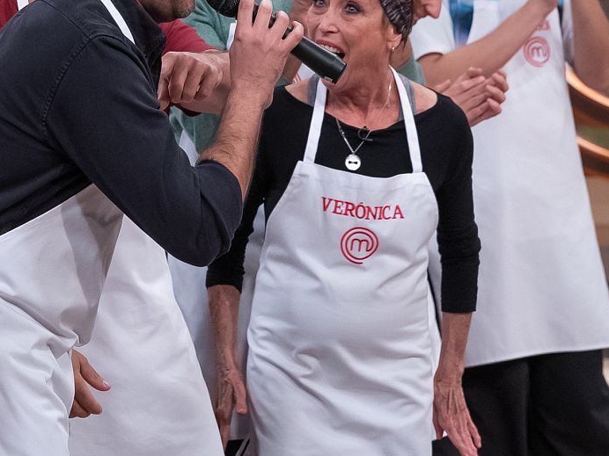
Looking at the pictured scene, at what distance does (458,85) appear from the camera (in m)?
5.49

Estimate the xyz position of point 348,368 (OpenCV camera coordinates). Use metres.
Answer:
(0.07, 0.22, 4.85)

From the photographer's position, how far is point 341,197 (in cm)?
488

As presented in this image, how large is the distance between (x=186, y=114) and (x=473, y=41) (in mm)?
1318

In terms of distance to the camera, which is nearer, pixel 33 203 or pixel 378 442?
pixel 33 203

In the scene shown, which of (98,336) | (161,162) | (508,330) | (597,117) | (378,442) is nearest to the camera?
(161,162)

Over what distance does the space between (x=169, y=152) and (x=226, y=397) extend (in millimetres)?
1503

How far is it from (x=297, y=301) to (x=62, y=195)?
1.26 meters

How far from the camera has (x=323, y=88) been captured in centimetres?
507

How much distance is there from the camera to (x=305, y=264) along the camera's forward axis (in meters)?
4.86

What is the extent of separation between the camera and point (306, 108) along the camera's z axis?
5047 mm

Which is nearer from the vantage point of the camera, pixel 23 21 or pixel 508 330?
pixel 23 21

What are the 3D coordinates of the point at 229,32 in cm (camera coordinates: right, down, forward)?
(-13, -35, 544)

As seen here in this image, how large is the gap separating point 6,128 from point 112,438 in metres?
0.69

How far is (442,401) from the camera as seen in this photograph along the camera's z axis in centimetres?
530

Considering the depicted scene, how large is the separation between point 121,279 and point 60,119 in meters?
0.67

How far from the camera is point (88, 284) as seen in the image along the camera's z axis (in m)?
3.76

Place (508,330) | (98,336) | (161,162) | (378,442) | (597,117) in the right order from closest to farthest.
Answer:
(161,162) < (98,336) < (378,442) < (508,330) < (597,117)

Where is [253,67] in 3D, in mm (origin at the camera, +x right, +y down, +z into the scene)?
(-60, -192, 3647)

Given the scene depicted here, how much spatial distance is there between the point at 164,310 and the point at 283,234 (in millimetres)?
720

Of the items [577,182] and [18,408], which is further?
[577,182]

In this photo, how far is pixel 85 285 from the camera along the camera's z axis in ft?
12.3

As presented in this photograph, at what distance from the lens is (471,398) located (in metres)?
6.29
